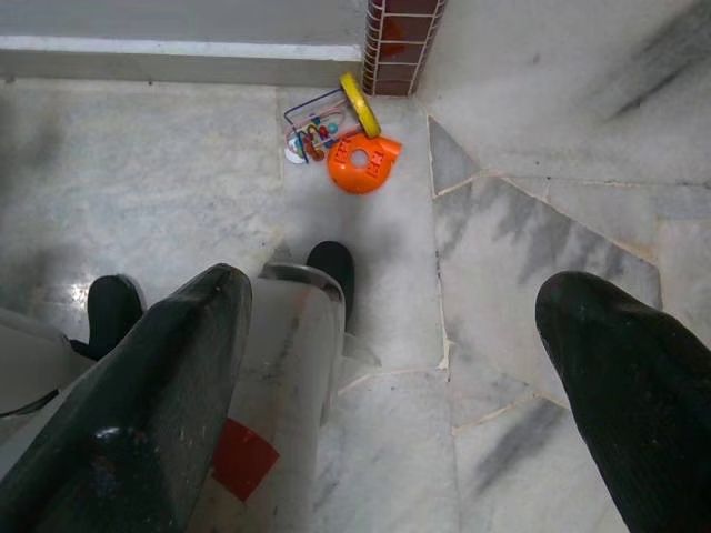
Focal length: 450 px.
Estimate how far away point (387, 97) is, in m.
0.64
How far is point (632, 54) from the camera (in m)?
0.64
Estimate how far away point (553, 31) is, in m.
0.64
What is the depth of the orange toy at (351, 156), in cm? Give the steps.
True span ≈ 8.5 cm
Edge pixels: (332, 147), (388, 175)
Span in pixels = √((388 − 332)² + (175 − 147)²) = 63 px
Distance from the camera = focal length × true span ÷ span in pixels = 450 × 8.5 ÷ 63 = 60.7 cm
